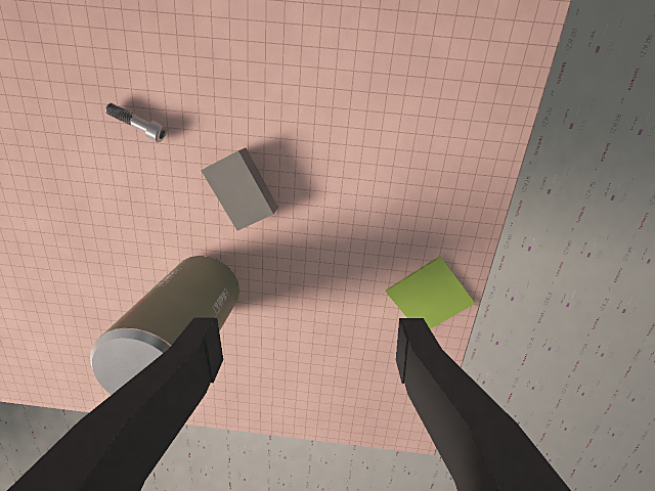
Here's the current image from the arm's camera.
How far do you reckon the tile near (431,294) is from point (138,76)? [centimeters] Around 30.8 cm.
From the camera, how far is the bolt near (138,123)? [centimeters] Around 27.1 cm.
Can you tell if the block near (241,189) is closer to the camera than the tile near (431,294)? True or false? True.
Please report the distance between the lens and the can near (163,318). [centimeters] Around 23.2 cm.
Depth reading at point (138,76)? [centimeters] Around 27.0 cm.
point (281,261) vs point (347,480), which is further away Point (347,480).
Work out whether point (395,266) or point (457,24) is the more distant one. Point (395,266).
